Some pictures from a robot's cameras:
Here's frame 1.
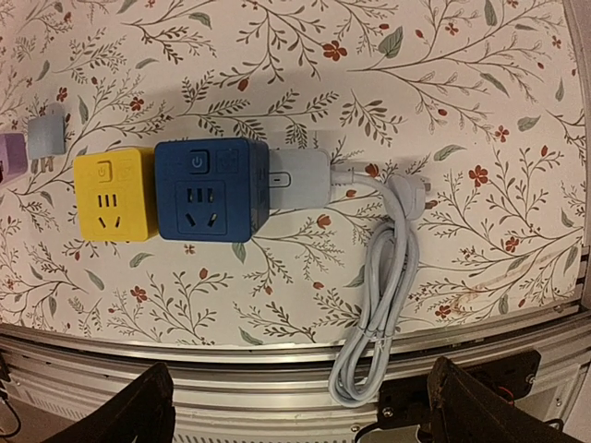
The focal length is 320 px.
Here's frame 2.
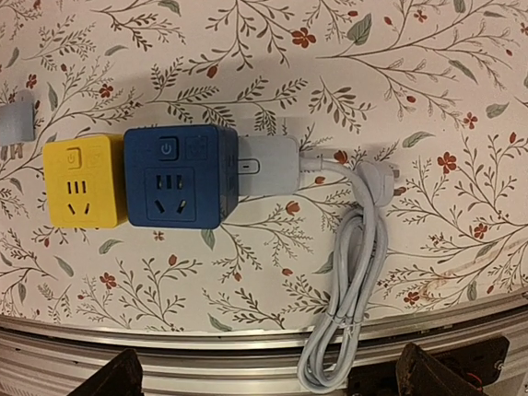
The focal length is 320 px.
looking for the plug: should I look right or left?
Right
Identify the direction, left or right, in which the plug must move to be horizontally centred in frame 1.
Left
